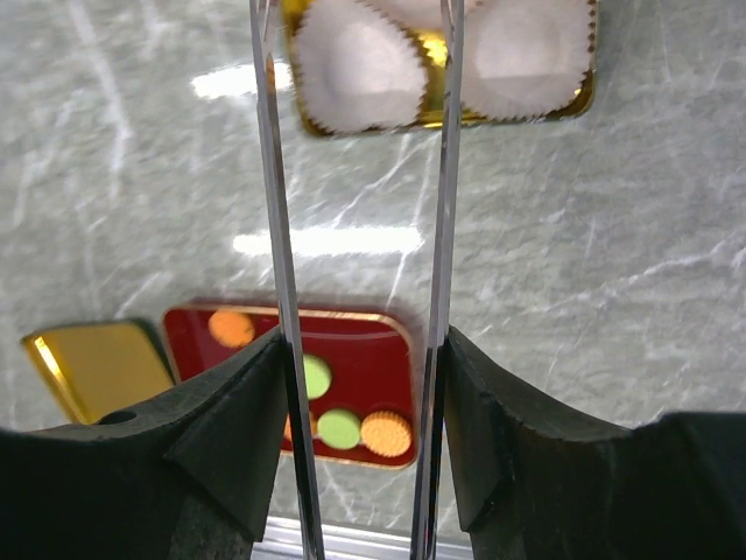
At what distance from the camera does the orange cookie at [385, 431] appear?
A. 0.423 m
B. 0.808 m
A

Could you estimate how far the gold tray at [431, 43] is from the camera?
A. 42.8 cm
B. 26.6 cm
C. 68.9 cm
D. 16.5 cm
B

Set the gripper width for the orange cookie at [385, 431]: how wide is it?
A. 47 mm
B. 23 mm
A

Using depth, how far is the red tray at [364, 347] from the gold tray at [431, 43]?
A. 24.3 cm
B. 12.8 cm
A

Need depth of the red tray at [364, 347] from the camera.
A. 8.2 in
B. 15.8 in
B

